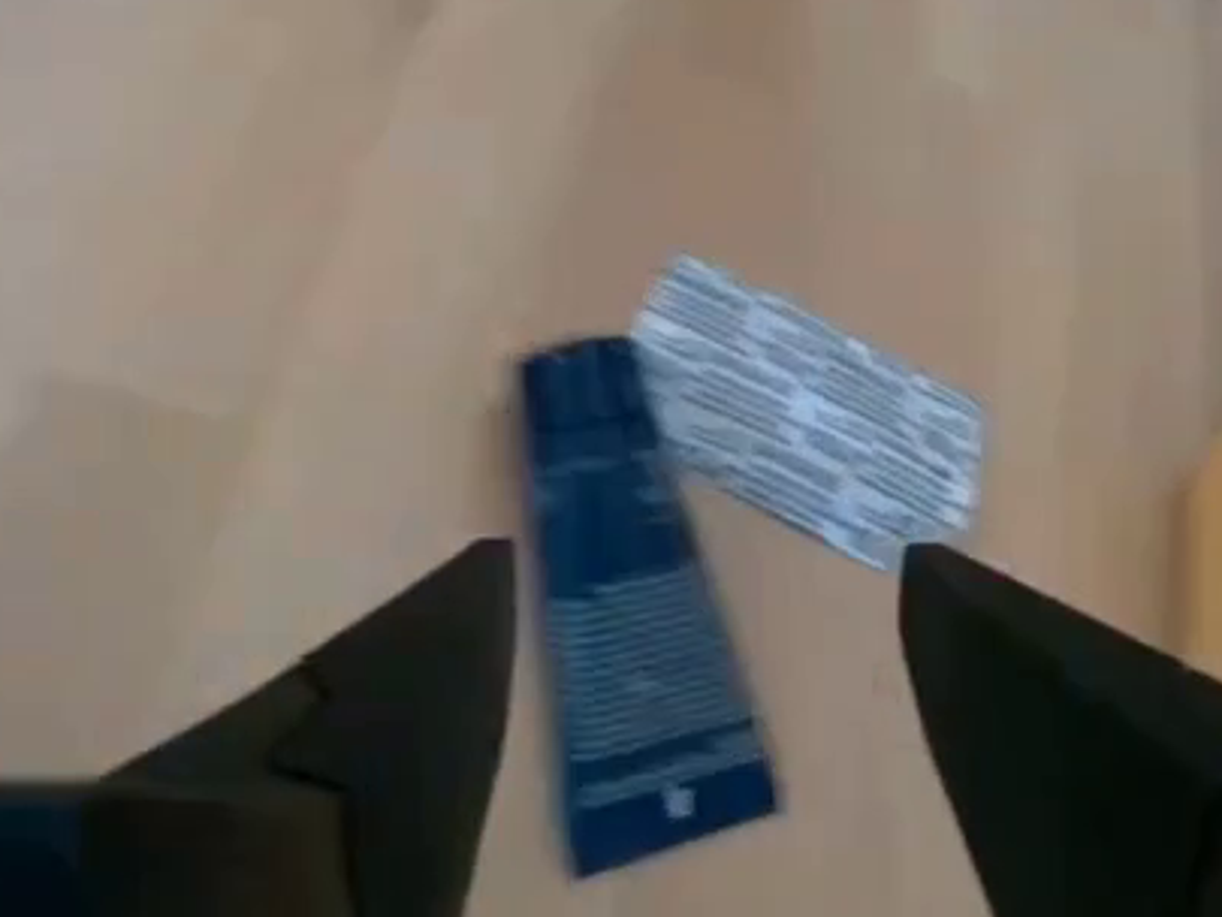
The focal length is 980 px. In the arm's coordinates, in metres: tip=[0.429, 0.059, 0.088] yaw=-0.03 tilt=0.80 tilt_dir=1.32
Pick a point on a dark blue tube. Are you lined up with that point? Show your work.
Dark blue tube: pixel (632, 622)
Spot straight below the gripper: (581, 697)
Gap right in the picture ≈ 0.009 m
Gap up in the picture ≈ 0.014 m
Picture right, in the arm's axes = (cos(yaw), sin(yaw)) = (cos(-0.03), sin(-0.03)) = (1.000, -0.030)
Picture up, in the arm's axes = (-sin(yaw), cos(yaw)) = (0.030, 1.000)
Move = gap right × picture right + gap up × picture up = 0.009 × (1.000, -0.030) + 0.014 × (0.030, 1.000) = (0.009, 0.014) m
Goal = tip + move = (0.429, 0.059) + (0.009, 0.014) = (0.438, 0.073) m
Length of the move = √(0.009² + 0.014²) = 0.017 m
Lined up (within 0.02 m)? 0.017 < 0.02, so yes
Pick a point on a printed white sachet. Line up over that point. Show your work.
Printed white sachet: pixel (816, 438)
Spot straight below the gripper: (581, 697)
Gap right in the picture ≈ 0.057 m
Gap up in the picture ≈ 0.063 m
Picture right, in the arm's axes = (cos(yaw), sin(yaw)) = (cos(-0.03), sin(-0.03)) = (1.000, -0.030)
Picture up, in the arm's axes = (-sin(yaw), cos(yaw)) = (0.030, 1.000)
Move = gap right × picture right + gap up × picture up = 0.057 × (1.000, -0.030) + 0.063 × (0.030, 1.000) = (0.059, 0.061) m
Goal = tip + move = (0.429, 0.059) + (0.059, 0.061) = (0.488, 0.120) m
Length of the move = √(0.059² + 0.061²) = 0.085 m
Lined up before the move (within 0.02 m)? 0.085 ≥ 0.02, so no
